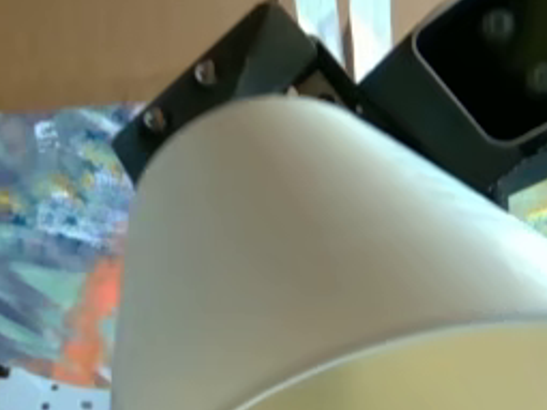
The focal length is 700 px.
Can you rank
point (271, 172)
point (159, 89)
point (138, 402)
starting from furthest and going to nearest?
point (159, 89) → point (271, 172) → point (138, 402)

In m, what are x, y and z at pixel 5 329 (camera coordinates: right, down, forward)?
(-0.436, 0.205, 1.079)

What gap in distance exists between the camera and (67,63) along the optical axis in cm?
88.0

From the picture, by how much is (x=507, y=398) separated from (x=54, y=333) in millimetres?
1060

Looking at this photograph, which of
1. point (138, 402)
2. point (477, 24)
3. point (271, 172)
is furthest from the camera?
point (477, 24)

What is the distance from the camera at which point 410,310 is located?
73 millimetres

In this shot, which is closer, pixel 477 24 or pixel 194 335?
pixel 194 335

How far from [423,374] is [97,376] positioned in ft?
3.60

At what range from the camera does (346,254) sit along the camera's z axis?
0.08 metres

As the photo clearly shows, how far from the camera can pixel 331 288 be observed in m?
0.08

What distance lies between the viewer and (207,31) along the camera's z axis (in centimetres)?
88.8

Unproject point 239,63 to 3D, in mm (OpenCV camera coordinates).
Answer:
(-10, -38, 191)

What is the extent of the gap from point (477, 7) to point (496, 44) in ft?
0.04

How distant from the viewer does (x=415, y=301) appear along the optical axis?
2.91 inches

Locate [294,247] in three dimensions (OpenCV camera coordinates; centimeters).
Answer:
(0.2, 0.5, 8.8)

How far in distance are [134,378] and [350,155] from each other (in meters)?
0.05

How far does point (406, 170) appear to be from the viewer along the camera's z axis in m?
0.11

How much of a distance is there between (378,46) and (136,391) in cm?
89.3

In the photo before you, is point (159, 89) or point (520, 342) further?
point (159, 89)

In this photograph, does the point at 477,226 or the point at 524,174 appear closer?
the point at 477,226

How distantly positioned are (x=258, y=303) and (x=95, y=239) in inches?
38.41

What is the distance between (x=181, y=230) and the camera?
0.345 feet

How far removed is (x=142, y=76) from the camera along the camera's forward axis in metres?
0.90
